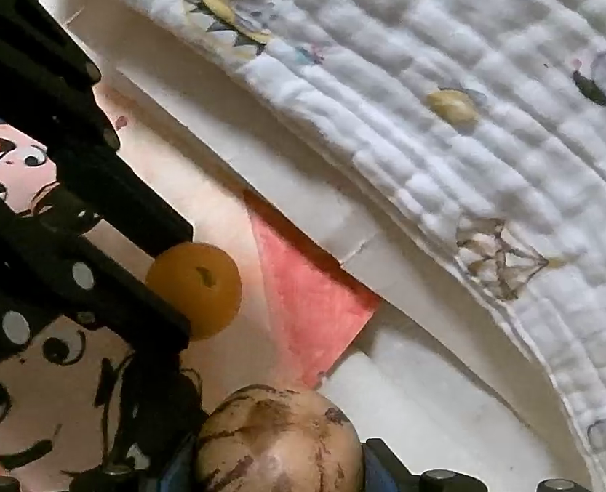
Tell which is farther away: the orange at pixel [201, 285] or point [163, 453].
orange at pixel [201, 285]

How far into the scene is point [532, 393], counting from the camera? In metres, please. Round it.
0.20

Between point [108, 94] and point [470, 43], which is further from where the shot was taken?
point [108, 94]

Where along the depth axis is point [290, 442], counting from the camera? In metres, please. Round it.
0.13

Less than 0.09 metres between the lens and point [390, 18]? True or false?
False

